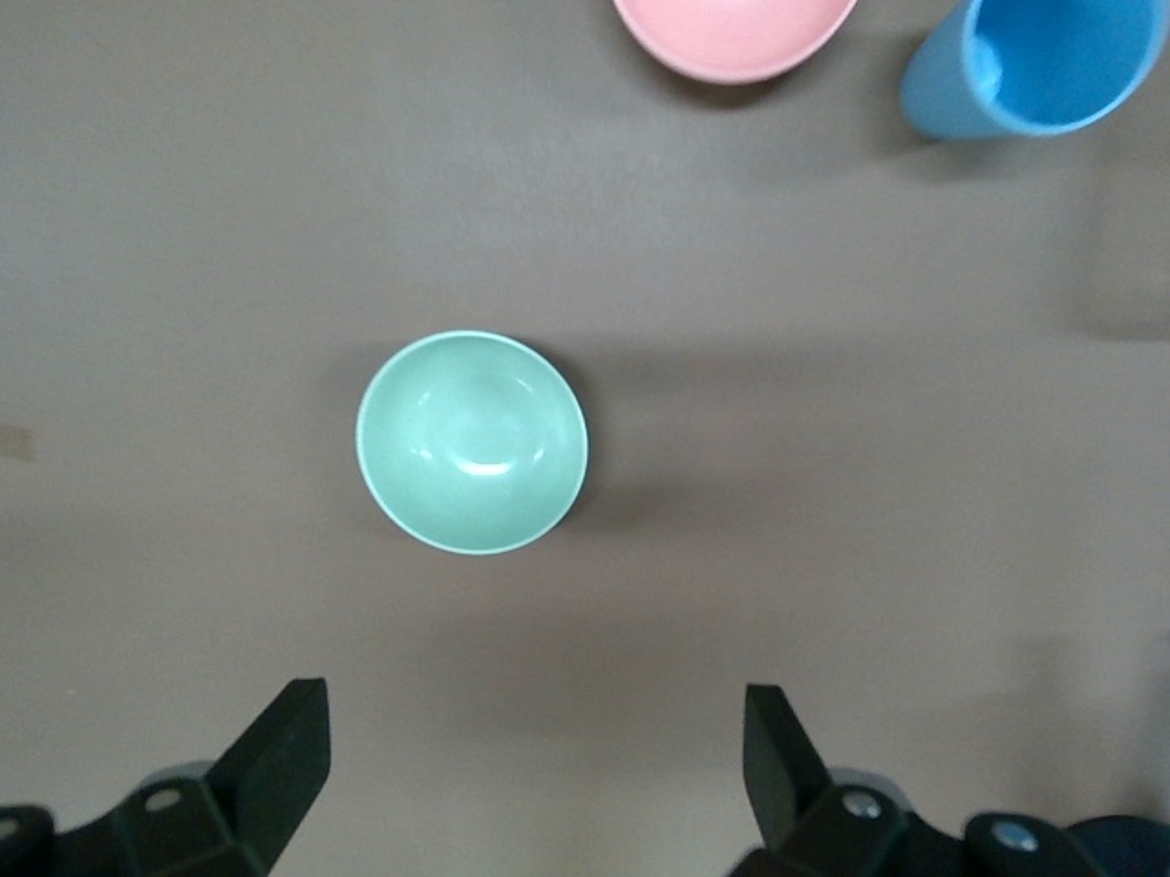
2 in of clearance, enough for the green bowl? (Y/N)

N

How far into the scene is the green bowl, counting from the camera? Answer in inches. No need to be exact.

18 in

